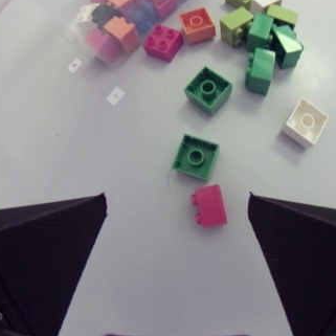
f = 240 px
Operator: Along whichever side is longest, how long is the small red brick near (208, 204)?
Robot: roughly 1.3 inches
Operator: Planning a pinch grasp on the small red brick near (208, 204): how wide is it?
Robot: roughly 0.8 inches
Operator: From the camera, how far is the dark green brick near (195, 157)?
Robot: roughly 8.1 inches
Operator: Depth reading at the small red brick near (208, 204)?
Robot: roughly 6.9 inches
